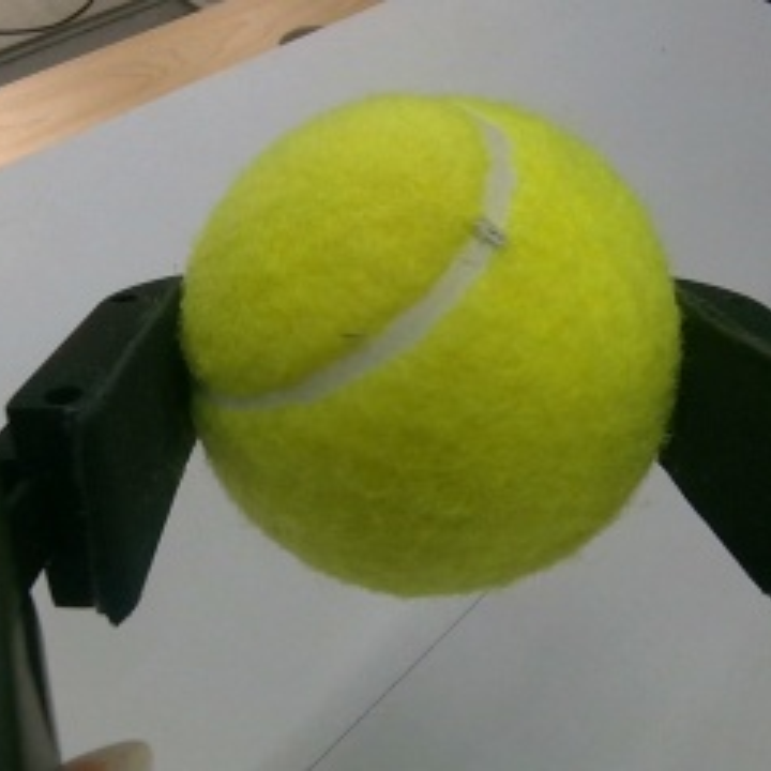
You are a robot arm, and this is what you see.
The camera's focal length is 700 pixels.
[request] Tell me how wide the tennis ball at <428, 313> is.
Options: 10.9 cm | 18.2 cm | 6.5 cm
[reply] 6.5 cm
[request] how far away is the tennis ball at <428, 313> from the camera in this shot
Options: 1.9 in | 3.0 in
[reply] 3.0 in
